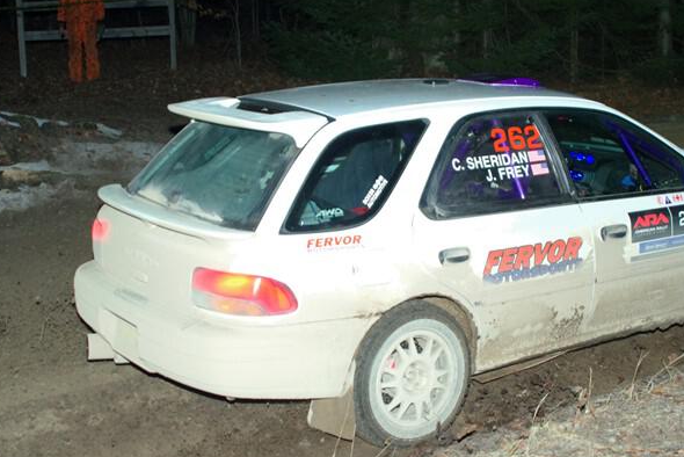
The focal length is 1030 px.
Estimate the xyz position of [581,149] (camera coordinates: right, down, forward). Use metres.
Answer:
(1.42, -0.47, 6.10)

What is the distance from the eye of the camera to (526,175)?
5.64 metres

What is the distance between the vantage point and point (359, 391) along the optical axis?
16.7ft

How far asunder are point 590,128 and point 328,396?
7.60 feet

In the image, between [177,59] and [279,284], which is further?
[177,59]

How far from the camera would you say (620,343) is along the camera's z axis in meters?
6.97

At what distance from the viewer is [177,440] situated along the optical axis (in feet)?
17.8

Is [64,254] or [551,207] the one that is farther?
[64,254]

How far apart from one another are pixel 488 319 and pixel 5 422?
2622 millimetres

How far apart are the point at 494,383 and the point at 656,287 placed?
3.74 ft

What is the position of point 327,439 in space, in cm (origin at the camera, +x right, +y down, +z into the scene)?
(-8, 113, 552)

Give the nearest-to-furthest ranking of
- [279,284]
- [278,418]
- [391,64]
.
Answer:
[279,284] → [278,418] → [391,64]

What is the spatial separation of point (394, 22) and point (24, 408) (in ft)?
46.9

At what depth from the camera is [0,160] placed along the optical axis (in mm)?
11120

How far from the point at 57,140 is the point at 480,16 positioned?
9384 mm

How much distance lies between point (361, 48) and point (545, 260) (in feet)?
46.0

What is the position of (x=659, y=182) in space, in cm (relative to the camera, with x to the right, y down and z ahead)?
(193, -28, 621)

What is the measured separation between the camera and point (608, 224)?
5.79 meters

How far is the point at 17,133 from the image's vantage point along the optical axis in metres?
11.7

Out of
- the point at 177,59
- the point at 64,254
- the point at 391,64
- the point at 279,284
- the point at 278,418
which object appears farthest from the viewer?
the point at 177,59

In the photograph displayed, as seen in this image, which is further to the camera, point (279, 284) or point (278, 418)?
point (278, 418)

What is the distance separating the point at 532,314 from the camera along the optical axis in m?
5.63

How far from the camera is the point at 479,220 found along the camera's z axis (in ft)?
17.6
